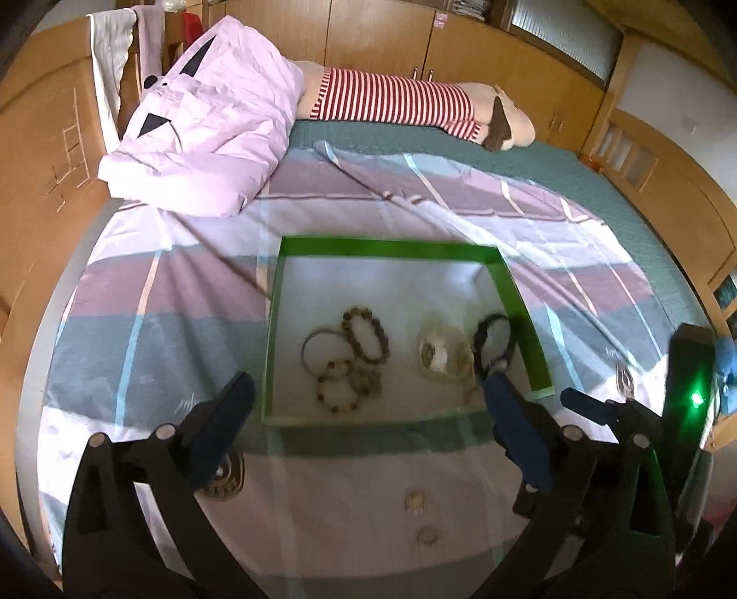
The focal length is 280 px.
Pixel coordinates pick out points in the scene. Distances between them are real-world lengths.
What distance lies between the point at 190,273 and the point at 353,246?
0.751 feet

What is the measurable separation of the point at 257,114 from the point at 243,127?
41 mm

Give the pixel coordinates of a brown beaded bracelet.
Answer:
[366, 334]

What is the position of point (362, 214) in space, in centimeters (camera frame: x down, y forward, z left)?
(-13.3, 46.9, 1.0)

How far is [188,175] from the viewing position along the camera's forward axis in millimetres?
352

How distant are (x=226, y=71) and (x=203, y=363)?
0.579 metres

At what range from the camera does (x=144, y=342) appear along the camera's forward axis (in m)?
0.270

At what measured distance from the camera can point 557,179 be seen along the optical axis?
78.3 cm

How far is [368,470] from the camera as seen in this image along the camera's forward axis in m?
0.235

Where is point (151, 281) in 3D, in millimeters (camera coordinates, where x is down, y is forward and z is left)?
(-16, 325, 317)

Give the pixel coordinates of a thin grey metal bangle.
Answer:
[318, 348]

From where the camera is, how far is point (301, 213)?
1.480 feet

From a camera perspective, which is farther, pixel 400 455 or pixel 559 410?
pixel 559 410

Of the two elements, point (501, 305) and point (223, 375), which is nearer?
point (223, 375)

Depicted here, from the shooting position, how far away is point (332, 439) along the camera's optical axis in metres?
0.249

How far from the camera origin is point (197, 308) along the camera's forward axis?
1.014 feet

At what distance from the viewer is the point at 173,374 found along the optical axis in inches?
10.08

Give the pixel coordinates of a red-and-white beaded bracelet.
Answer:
[337, 392]

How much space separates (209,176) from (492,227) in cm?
51.3

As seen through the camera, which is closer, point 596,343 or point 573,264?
point 596,343
